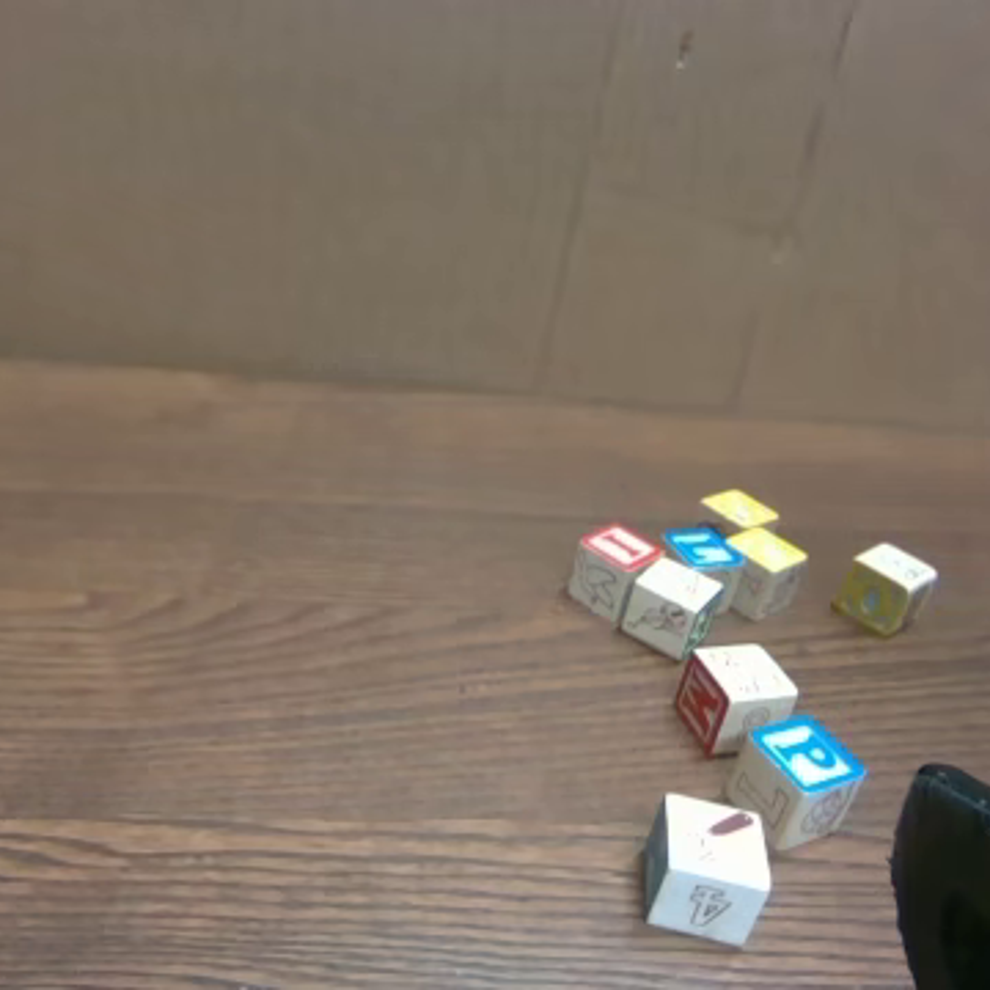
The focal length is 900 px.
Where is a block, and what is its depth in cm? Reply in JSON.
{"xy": [708, 881], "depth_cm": 26.3}
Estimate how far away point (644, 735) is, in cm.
35.2
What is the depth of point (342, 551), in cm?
43.8
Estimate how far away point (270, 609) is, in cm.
39.2
